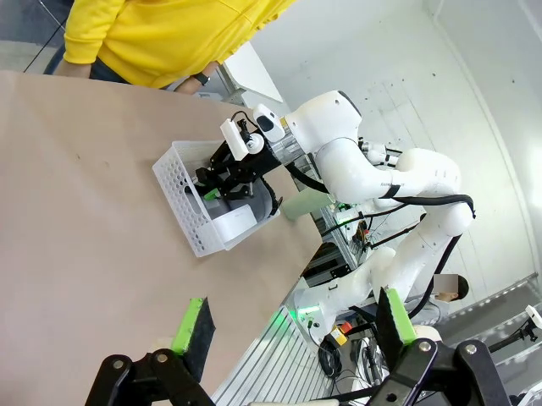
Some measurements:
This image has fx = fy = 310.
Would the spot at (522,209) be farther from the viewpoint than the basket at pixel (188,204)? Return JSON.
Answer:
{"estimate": true}
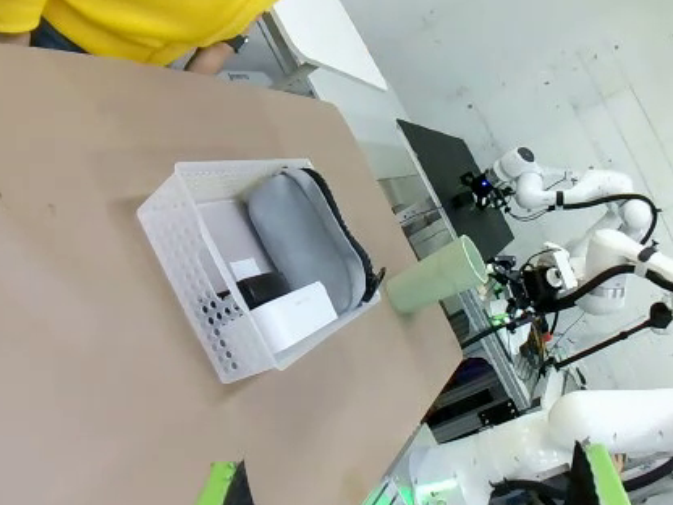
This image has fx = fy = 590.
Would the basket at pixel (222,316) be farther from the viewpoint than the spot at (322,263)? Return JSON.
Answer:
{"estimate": false}
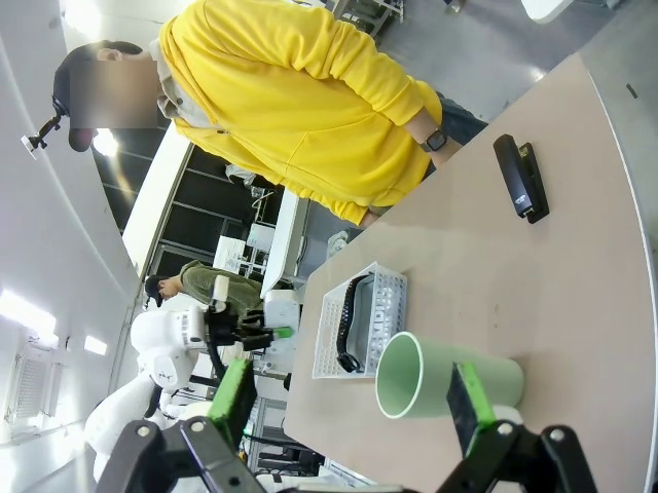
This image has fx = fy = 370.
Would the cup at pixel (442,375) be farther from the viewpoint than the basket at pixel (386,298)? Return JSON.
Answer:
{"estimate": false}
